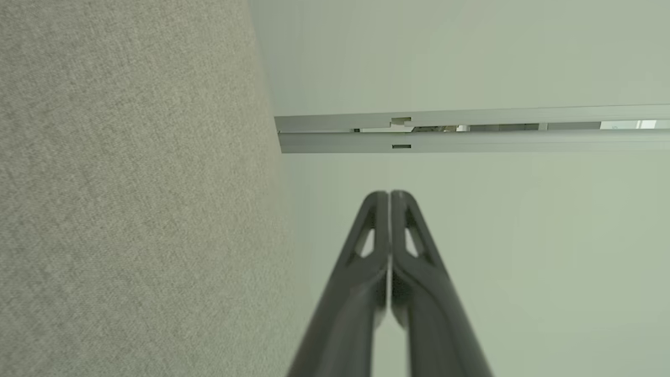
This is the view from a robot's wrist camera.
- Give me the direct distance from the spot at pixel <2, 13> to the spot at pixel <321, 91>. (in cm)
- Just about 58.2 cm.
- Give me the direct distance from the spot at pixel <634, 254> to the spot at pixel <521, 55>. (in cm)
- Just about 51.2 cm.
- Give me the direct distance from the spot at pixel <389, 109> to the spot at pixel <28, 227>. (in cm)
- Just about 60.8 cm.
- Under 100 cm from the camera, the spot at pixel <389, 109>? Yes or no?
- yes
